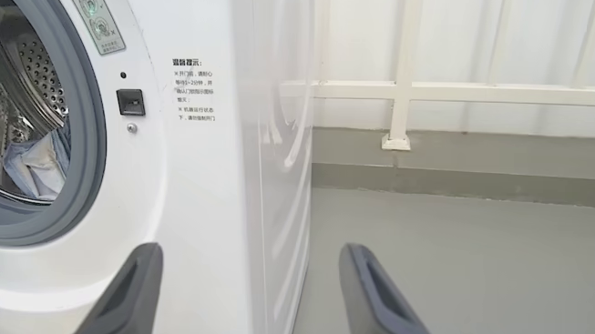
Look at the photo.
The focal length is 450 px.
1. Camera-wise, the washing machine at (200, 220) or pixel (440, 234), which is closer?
The washing machine at (200, 220).
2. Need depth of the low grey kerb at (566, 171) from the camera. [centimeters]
108.8 centimeters.
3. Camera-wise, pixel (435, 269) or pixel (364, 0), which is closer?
Pixel (435, 269).
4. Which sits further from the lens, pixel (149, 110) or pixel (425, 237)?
Pixel (425, 237).
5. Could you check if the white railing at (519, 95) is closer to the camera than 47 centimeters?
No.
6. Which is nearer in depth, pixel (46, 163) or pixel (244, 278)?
Pixel (244, 278).
